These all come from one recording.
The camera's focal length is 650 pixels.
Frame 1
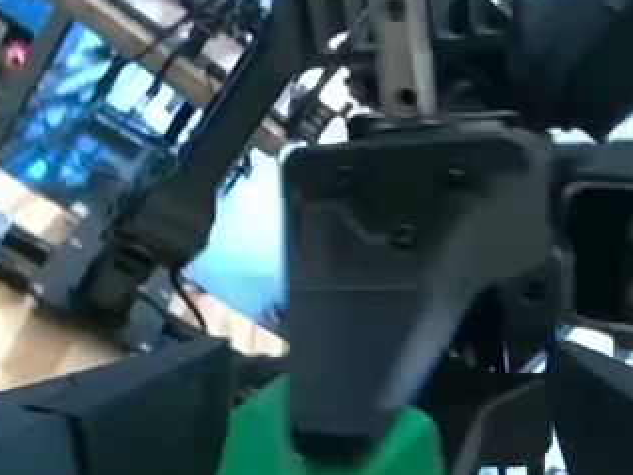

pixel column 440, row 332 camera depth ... 11.9 cm.
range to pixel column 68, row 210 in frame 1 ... 75.6 cm.
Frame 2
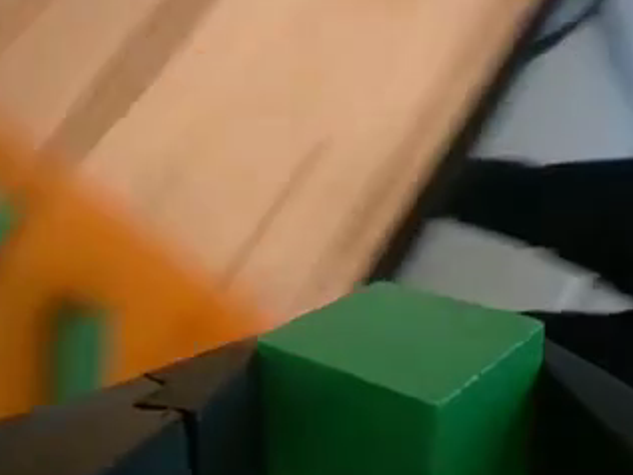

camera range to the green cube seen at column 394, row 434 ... 7.6 cm.
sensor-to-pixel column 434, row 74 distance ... 29.9 cm.
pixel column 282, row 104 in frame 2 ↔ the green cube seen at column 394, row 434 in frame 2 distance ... 19.5 cm.
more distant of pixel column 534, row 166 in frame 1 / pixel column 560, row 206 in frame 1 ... Pixel column 560, row 206 in frame 1.
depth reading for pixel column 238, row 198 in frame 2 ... 25.3 cm.
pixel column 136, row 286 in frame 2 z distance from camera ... 23.5 cm.
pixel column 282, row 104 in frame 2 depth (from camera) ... 25.5 cm.
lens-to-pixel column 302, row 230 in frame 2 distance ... 27.4 cm.
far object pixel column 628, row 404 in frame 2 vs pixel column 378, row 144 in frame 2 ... Pixel column 378, row 144 in frame 2.
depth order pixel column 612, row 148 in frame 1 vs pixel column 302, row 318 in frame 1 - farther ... Pixel column 612, row 148 in frame 1.
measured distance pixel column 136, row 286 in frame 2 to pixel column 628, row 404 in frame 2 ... 18.8 cm.
